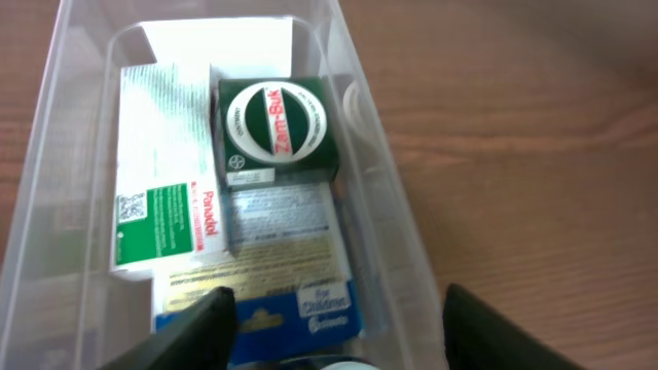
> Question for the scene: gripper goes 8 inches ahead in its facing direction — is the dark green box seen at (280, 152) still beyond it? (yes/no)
no
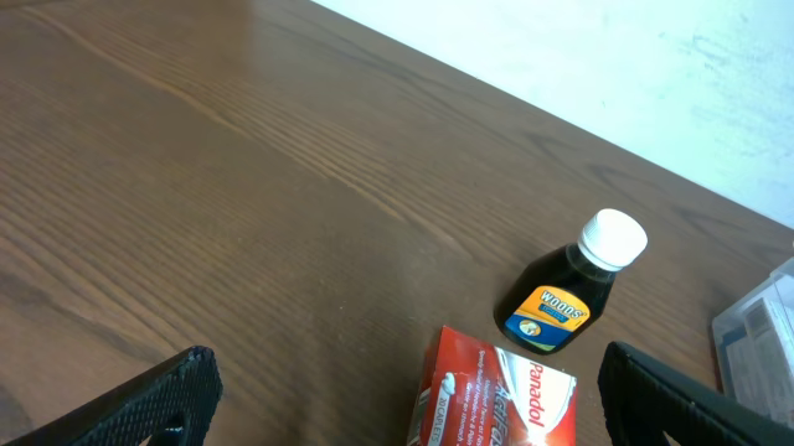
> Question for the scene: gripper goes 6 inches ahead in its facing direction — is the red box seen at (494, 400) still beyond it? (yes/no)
no
